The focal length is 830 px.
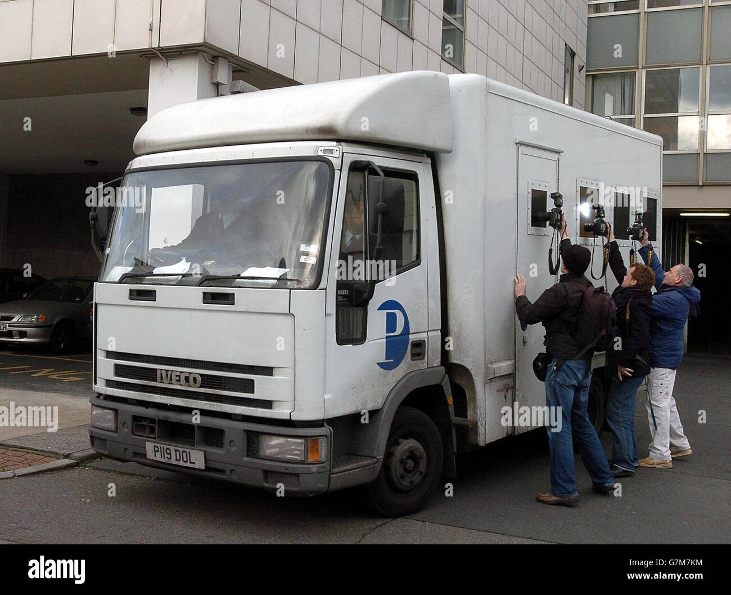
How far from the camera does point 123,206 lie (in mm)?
6105

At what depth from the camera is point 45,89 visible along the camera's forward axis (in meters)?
12.5

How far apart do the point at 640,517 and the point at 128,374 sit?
12.7 feet

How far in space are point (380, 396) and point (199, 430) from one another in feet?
3.99

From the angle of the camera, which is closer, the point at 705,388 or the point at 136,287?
the point at 136,287

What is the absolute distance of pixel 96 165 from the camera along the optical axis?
851 inches

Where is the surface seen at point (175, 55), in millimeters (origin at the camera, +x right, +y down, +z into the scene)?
(-2229, -2832, 9703)

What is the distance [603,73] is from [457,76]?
17.6 m

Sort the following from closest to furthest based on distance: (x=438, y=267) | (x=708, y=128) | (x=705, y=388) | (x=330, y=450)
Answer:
(x=330, y=450), (x=438, y=267), (x=705, y=388), (x=708, y=128)

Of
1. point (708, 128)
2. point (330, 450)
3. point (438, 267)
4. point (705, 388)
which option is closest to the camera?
point (330, 450)

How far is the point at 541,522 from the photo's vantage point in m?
5.93

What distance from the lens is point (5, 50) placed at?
1066cm

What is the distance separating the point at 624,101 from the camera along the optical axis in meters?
21.8

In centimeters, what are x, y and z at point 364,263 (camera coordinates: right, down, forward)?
(-1, -22, 539)

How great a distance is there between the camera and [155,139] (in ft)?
20.4

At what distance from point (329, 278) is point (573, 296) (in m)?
2.09

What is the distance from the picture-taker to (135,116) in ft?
48.3

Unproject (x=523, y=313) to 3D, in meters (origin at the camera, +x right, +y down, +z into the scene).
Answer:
(1.20, 0.12, 6.28)

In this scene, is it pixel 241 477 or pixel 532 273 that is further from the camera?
pixel 532 273

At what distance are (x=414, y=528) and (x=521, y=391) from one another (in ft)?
5.54

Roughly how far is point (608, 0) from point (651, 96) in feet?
11.3

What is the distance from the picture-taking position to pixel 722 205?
19516mm
